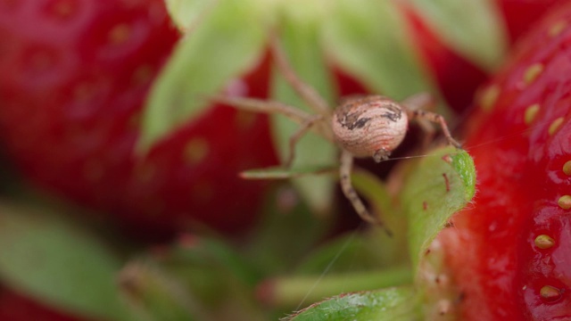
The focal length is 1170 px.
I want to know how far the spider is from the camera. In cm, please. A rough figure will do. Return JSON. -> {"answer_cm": 6}
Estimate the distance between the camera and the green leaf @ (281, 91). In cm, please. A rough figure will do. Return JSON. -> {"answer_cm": 7}
